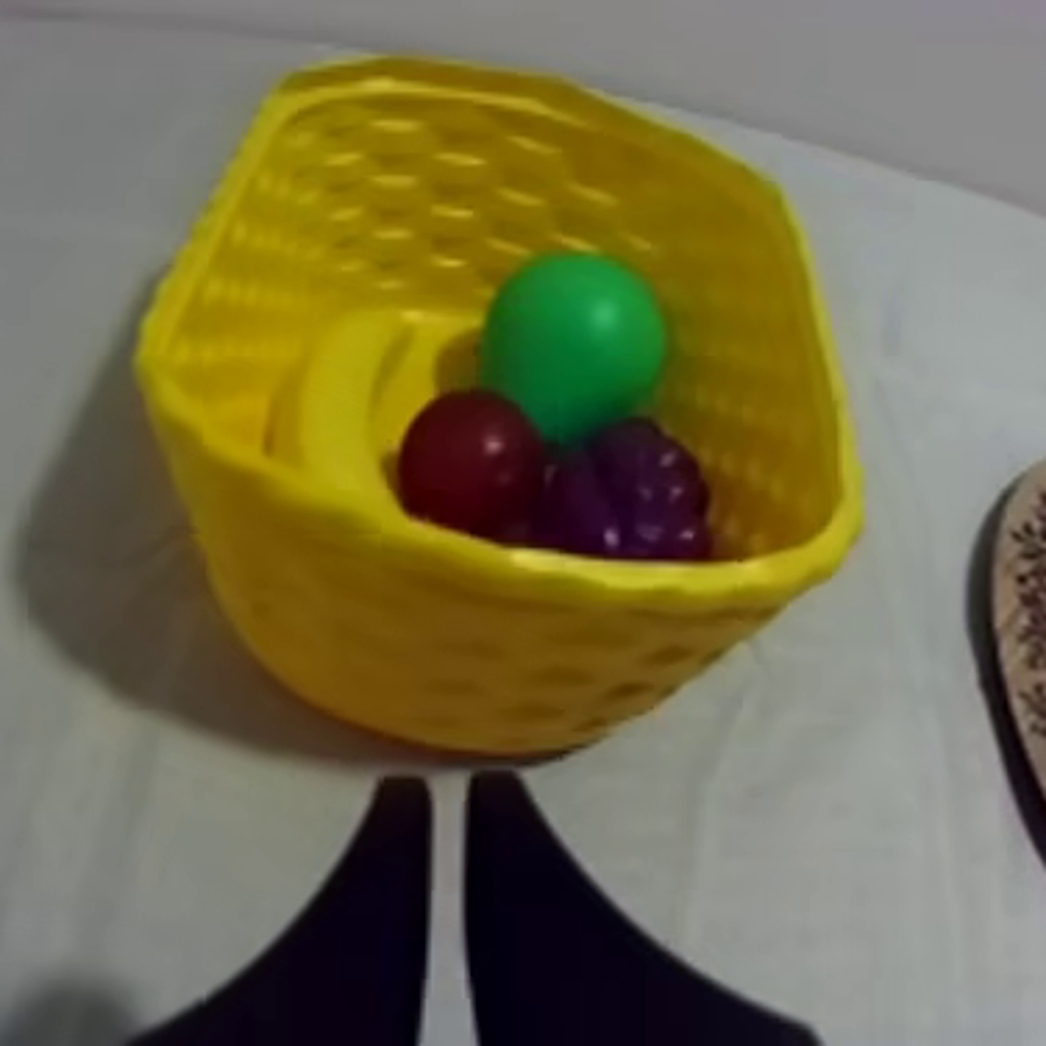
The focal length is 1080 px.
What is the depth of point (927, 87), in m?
0.556
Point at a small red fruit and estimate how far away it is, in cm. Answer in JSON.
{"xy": [471, 460], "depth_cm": 32.6}
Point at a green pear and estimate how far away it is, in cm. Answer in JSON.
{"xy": [574, 338], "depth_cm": 35.4}
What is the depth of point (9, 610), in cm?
32.3
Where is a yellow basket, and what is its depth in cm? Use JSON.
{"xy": [326, 599], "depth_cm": 24.6}
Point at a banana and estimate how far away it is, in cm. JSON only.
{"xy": [340, 390], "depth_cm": 37.9}
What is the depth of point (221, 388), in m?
0.311
